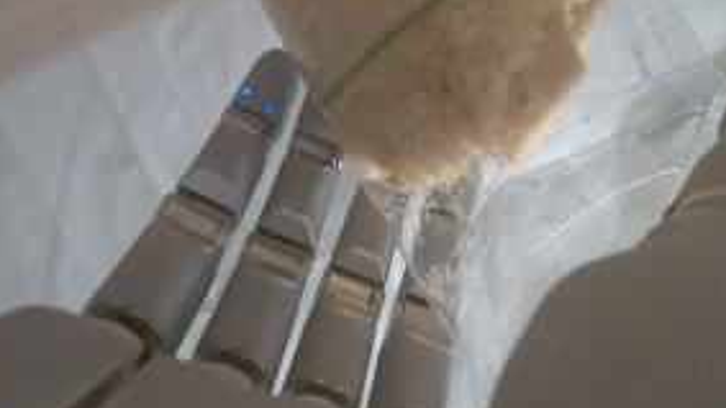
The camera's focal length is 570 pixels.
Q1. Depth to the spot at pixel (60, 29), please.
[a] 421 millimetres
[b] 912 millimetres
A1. [a]

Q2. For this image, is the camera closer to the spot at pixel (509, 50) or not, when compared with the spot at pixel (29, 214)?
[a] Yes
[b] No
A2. [a]

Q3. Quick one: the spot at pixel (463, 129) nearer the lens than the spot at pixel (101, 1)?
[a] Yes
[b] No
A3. [a]

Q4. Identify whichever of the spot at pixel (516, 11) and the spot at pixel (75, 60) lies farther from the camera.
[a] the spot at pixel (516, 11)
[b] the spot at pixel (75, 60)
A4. [b]

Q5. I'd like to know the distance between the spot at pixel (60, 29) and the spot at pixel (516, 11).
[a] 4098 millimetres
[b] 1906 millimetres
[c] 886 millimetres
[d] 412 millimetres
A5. [d]

